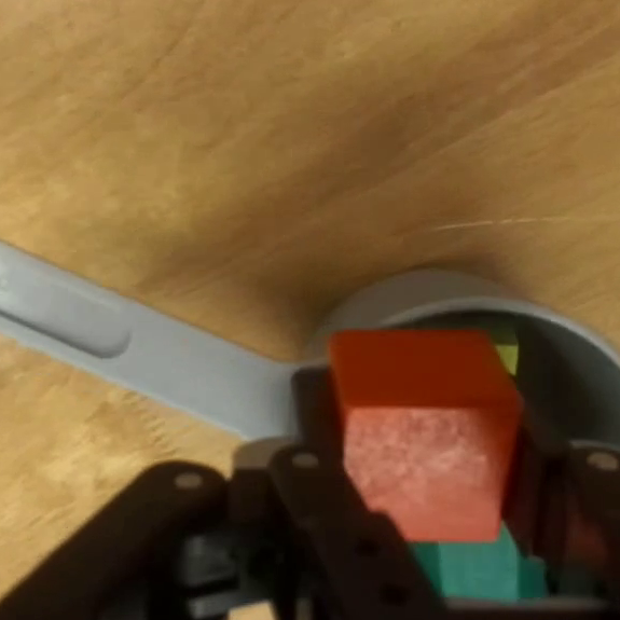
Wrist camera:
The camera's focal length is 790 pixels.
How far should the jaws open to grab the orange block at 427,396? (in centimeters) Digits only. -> 3.1
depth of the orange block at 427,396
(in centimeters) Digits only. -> 14.4
